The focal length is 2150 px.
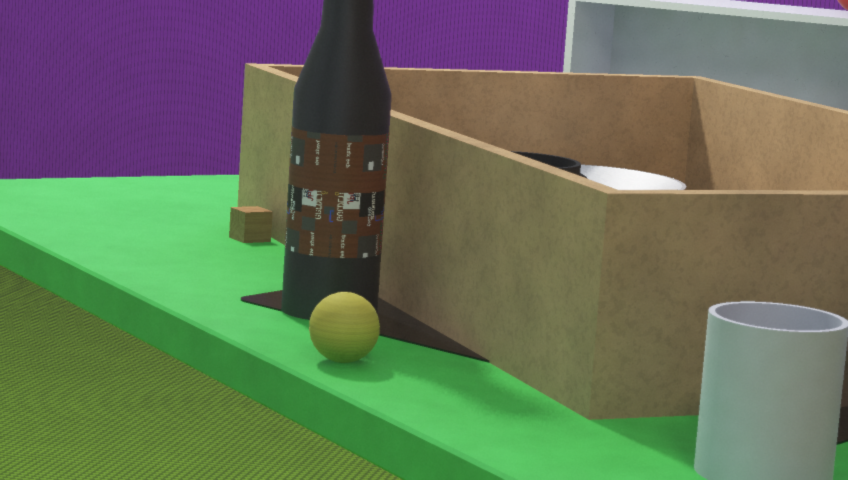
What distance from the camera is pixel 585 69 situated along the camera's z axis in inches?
102.85

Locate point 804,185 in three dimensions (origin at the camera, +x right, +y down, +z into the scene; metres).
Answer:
(0.289, -0.041, 1.635)

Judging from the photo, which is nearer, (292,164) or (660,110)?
(292,164)

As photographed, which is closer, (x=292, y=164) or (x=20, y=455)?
(x=292, y=164)

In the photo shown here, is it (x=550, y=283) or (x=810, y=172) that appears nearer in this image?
(x=550, y=283)

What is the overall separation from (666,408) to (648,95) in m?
0.667

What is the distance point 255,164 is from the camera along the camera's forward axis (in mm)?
1625

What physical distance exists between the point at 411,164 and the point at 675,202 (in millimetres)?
264

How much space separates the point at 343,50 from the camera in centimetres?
129.2

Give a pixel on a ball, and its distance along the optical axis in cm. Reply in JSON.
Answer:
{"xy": [344, 327], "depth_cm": 119.3}

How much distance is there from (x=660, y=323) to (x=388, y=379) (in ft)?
0.512

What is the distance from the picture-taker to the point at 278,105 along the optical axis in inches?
62.04

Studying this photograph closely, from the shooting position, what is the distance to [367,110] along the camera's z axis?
4.245 ft

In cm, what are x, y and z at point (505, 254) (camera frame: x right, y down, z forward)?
(4.6, 0.8, 121.8)

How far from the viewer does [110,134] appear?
4.478 meters

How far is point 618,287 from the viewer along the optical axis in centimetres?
111.7

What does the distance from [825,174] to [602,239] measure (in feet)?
1.782

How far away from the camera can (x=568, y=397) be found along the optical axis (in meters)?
1.146
